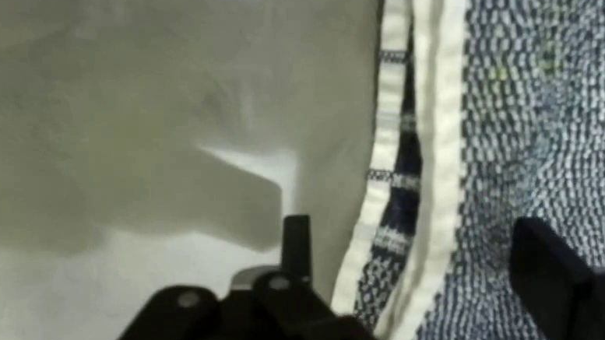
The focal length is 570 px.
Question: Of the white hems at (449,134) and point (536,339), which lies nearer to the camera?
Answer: The white hems at (449,134)

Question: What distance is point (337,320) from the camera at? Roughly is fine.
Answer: 10 cm

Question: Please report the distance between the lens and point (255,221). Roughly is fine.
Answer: 17 cm

